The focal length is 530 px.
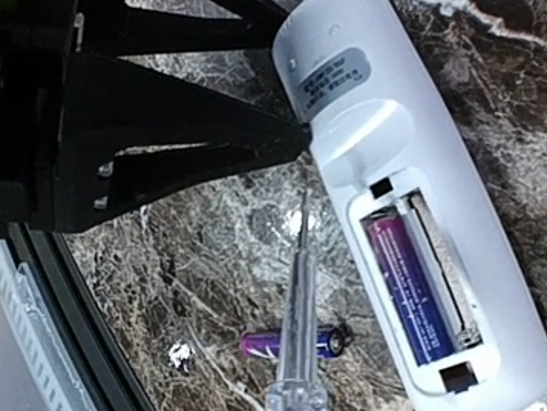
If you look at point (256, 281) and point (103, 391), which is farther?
point (103, 391)

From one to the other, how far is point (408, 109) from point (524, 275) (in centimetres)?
5.8

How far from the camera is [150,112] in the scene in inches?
4.68

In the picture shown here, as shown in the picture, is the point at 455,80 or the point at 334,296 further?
the point at 334,296

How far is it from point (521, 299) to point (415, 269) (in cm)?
3.0

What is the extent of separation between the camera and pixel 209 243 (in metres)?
0.221

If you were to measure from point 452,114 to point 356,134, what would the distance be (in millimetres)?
31

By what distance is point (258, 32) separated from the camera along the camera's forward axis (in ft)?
0.581

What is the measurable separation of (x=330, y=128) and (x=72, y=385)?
0.841 ft

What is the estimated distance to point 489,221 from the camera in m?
0.129

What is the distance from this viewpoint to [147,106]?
11.9 centimetres

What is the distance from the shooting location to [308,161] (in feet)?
0.605

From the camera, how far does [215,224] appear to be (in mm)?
217

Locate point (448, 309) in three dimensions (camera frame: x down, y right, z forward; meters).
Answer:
(0.028, 0.046, 0.133)

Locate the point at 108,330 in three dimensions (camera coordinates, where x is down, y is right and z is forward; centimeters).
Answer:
(7.0, -9.4, 28.1)

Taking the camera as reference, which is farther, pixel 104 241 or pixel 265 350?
pixel 104 241

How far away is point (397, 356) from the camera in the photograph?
0.472 feet
